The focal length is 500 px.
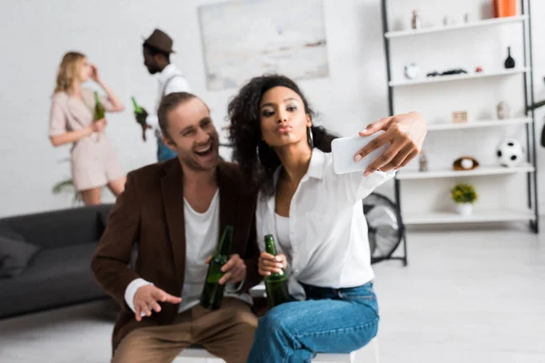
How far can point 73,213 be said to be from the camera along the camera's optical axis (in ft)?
11.7

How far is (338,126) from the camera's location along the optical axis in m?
4.42

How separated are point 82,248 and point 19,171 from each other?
2445mm

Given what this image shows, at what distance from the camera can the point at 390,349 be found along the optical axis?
225cm

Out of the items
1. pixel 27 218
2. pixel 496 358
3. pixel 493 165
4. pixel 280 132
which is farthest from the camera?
pixel 493 165

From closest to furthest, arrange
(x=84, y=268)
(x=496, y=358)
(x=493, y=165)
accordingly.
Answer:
(x=496, y=358)
(x=84, y=268)
(x=493, y=165)

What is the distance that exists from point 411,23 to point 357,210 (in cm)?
317

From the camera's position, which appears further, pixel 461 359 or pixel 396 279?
pixel 396 279

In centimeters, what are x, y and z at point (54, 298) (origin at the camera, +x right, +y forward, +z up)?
(-123, 279, -66)

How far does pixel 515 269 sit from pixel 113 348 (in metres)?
2.48

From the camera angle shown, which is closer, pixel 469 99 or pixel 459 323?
pixel 459 323

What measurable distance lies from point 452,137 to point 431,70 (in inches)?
23.5

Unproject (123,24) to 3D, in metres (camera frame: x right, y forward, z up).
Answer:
(-1.45, 4.80, 1.52)

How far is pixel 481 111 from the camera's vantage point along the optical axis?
13.6 ft

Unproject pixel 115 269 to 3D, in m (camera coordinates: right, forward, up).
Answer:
(-0.51, 1.63, -0.29)

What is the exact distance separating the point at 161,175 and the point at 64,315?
1974 mm

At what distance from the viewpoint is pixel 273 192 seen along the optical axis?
1.61 metres

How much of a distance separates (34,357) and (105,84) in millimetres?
2857

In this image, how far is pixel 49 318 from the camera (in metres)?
3.21

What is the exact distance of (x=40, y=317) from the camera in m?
3.27

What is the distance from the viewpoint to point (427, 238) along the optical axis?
157 inches

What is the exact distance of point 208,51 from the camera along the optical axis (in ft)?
15.0

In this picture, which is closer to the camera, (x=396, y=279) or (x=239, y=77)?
(x=396, y=279)
